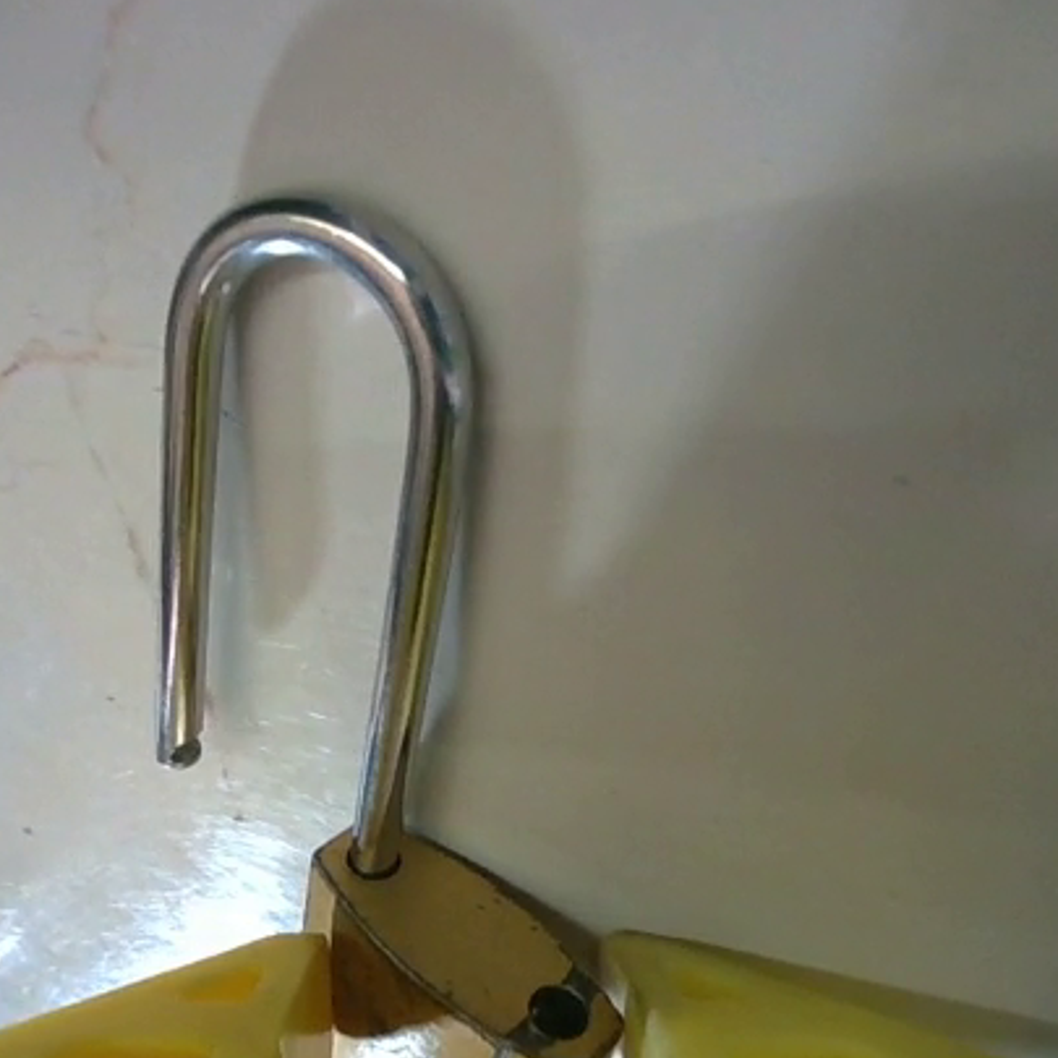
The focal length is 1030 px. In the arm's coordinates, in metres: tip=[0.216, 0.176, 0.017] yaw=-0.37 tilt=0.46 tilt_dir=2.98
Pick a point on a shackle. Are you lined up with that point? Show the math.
Shackle: at (424, 539)
Where the gripper would land: (476, 984)
Error right in the image ≈ -0.005 m
Error up in the image ≈ 0.044 m
Image right, in the arm's axes = (cos(yaw), sin(yaw)) = (cos(-0.37), sin(-0.37)) = (0.932, -0.362)
Image up, in the arm's axes = (-sin(yaw), cos(yaw)) = (0.362, 0.932)
Move = error right · image right + error up · image up = -0.005 · (0.932, -0.362) + 0.044 · (0.362, 0.932) = (0.011, 0.043) m
New position = tip + move = (0.216, 0.176) + (0.011, 0.043) = (0.227, 0.219) m
Distance to move = √(0.011² + 0.043²) = 0.044 m
Lined up (within 0.02 m)? 0.044 ≥ 0.02, so no
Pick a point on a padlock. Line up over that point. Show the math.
Padlock: at (429, 962)
Where the gripper would land: (476, 984)
Error right in the image ≈ -0.001 m
Error up in the image ≈ 0.009 m
Image right, in the arm's axes = (cos(yaw), sin(yaw)) = (cos(-0.37), sin(-0.37)) = (0.932, -0.362)
Image up, in the arm's axes = (-sin(yaw), cos(yaw)) = (0.362, 0.932)
Move = error right · image right + error up · image up = -0.001 · (0.932, -0.362) + 0.009 · (0.362, 0.932) = (0.002, 0.009) m
New position = tip + move = (0.216, 0.176) + (0.002, 0.009) = (0.218, 0.185) m
Distance to move = √(0.002² + 0.009²) = 0.009 m
Lined up to begin with (within 0.02 m)? 0.009 < 0.02, so yes
